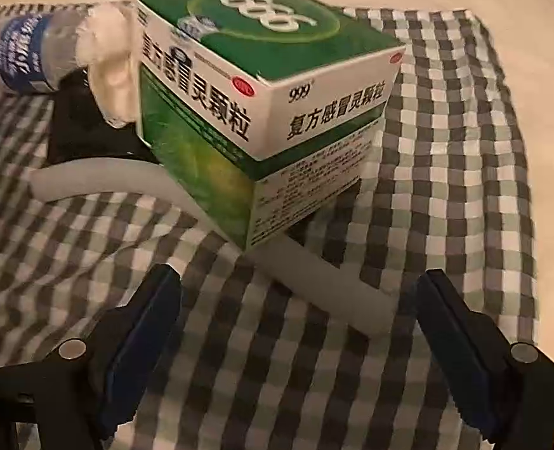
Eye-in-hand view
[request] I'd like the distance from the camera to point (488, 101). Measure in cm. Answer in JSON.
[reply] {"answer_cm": 20.4}
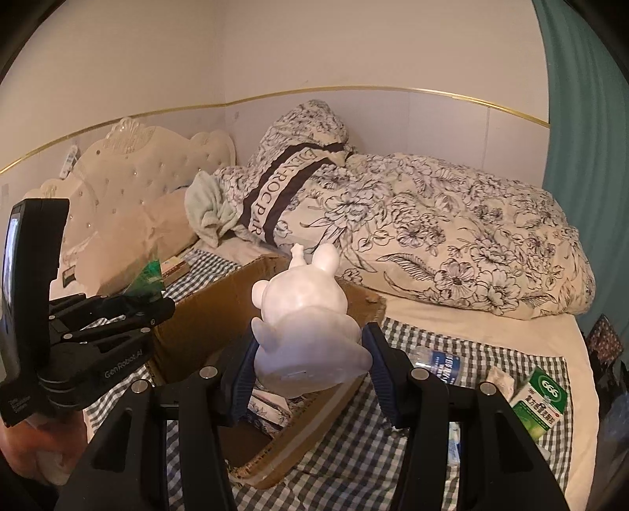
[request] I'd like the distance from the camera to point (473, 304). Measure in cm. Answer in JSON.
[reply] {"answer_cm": 45.7}
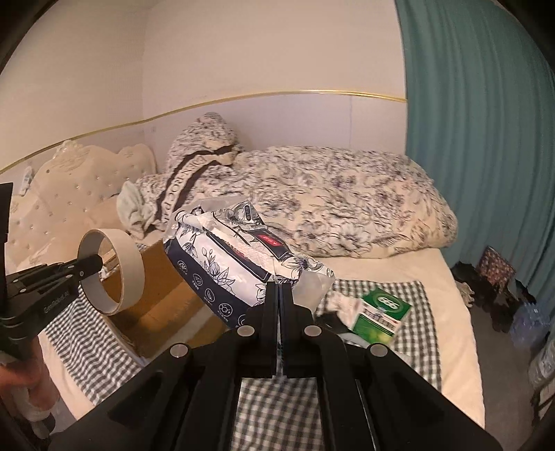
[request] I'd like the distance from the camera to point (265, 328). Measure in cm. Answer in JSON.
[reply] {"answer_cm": 8.5}
